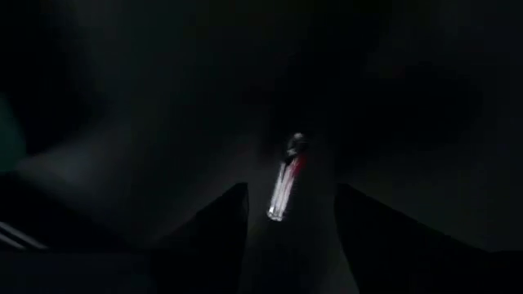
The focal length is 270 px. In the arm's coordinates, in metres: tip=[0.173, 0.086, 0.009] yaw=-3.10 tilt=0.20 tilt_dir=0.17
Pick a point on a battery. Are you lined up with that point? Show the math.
Battery: pixel (286, 184)
Going straight down, the gripper lands at: (291, 179)
Gap right in the image ~ -0.002 m
Gap up in the image ~ -0.003 m
Image right, in the arm's axes = (cos(yaw), sin(yaw)) = (cos(-3.10), sin(-3.10)) = (-0.999, -0.042)
Image up, in the arm's axes = (-sin(yaw), cos(yaw)) = (0.042, -0.999)
Move = gap right * image right + gap up * image up = -0.002 * (-0.999, -0.042) + (-0.003) * (0.042, -0.999) = (0.002, 0.003) m
Target = tip + move = (0.173, 0.086) + (0.002, 0.003) = (0.175, 0.089) m
Length of the move = sqrt(0.002**2 + 0.003**2) = 0.004 m
Lined up (within 0.02 m)? 0.004 < 0.02, so yes
